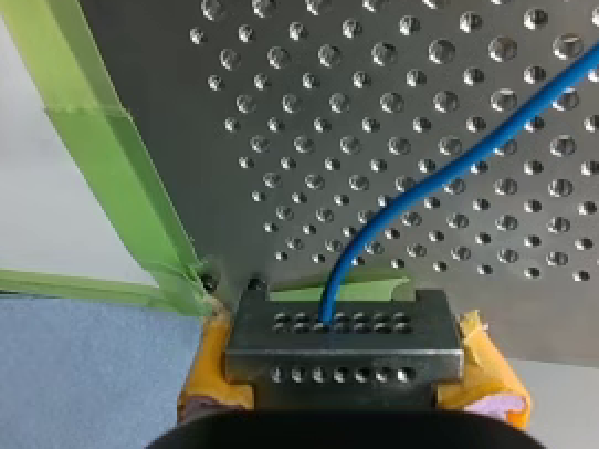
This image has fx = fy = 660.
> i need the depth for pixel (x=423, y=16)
8.8in
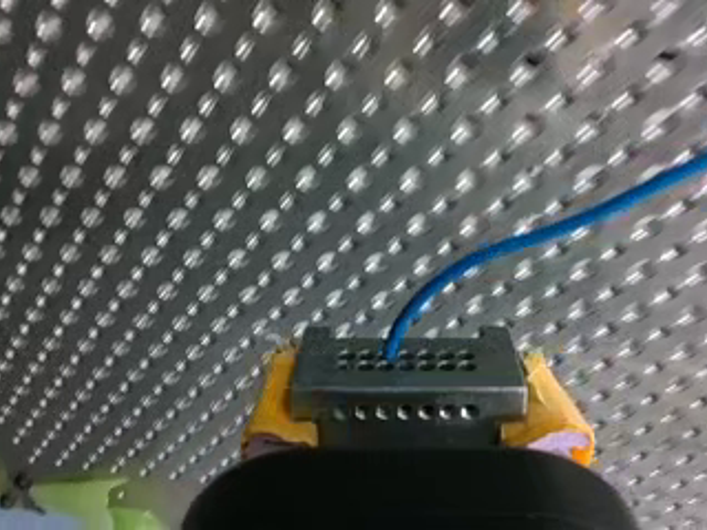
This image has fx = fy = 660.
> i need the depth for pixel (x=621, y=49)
7.6in
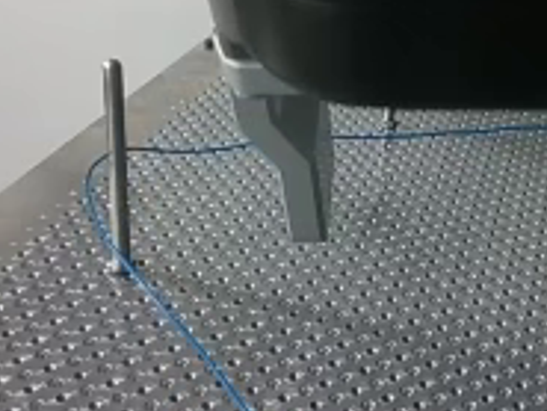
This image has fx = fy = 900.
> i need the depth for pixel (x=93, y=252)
26.8in
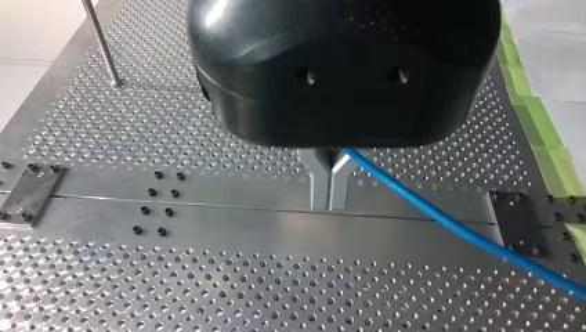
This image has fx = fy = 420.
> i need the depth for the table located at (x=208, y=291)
18.5in
